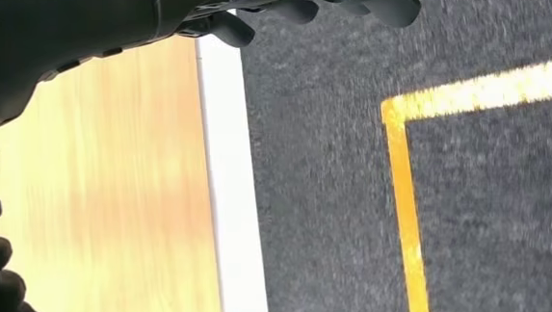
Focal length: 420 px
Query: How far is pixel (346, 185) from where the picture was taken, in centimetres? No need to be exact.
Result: 70
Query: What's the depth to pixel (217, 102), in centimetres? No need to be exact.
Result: 95
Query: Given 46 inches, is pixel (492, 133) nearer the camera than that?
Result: yes
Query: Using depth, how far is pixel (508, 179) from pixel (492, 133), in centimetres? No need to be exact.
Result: 6
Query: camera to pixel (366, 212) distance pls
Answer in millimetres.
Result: 661
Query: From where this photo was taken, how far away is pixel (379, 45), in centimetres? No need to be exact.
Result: 61
